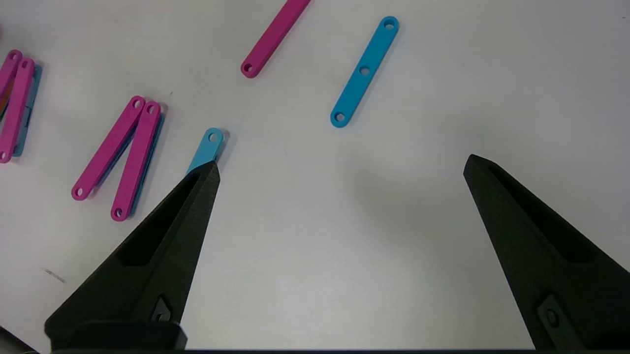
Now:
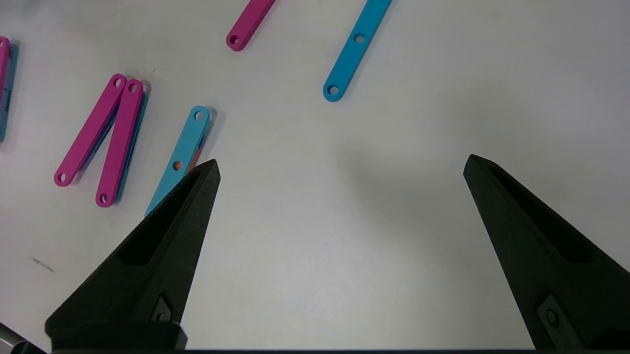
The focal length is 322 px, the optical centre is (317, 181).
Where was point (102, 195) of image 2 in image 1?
[117, 210]
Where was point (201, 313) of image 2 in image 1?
[209, 325]
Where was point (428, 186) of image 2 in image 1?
[427, 207]
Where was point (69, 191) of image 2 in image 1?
[85, 205]
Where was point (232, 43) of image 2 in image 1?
[246, 71]
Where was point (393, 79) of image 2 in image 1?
[395, 108]
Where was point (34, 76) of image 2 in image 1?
[55, 95]
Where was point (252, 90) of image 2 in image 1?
[263, 114]
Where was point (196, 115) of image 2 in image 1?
[210, 136]
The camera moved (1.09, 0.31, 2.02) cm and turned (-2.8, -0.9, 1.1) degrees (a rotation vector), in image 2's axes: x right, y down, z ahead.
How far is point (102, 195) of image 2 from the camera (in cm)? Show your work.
Match in image 1: (117, 210)
Lens distortion: small
Corrected for the turn = (117, 210) rotated by (2.8, 0.9, -1.1) degrees = (125, 198)
Disparity in x = 125 - 102 = 23 px
Pixels from centre = 125 - 317 = -192 px
Depth = (focal length × move right - pixels from centre × move ahead) / disparity = (322 × 1.09 - (-192) × 2.02) / 23 = (350.98 - (-387.84)) / 23 = 738.82 / 23 = 32.1 cm
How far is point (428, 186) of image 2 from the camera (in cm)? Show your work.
Match in image 1: (427, 207)
Lens distortion: small
Corrected for the turn = (427, 207) rotated by (2.8, 0.9, -1.1) degrees = (433, 189)
Disparity in x = 433 - 428 = 5 px, too small to triangulate
Depth by eye ≈ 25.5 cm
